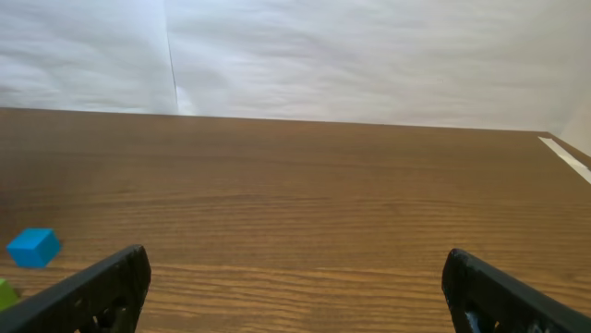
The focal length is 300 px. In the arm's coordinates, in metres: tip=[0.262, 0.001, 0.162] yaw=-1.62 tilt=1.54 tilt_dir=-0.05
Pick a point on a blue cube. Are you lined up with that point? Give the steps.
Blue cube: at (34, 247)
Spot straight below the gripper: below the image
Error right in the image ≈ -0.247 m
Error up in the image ≈ 0.136 m
Image right, in the arm's axes = (cos(yaw), sin(yaw)) = (cos(-1.62), sin(-1.62)) = (-0.049, -0.999)
Image up, in the arm's axes = (-sin(yaw), cos(yaw)) = (0.999, -0.049)
Move = error right * image right + error up * image up = -0.247 * (-0.049, -0.999) + 0.136 * (0.999, -0.049) = (0.148, 0.240) m
New position = tip + move = (0.262, 0.001) + (0.148, 0.240) = (0.410, 0.241) m
Length of the move = sqrt(0.148^2 + 0.240^2) = 0.282 m
Lined up (within 0.02 m)? 0.282 >= 0.02, so no
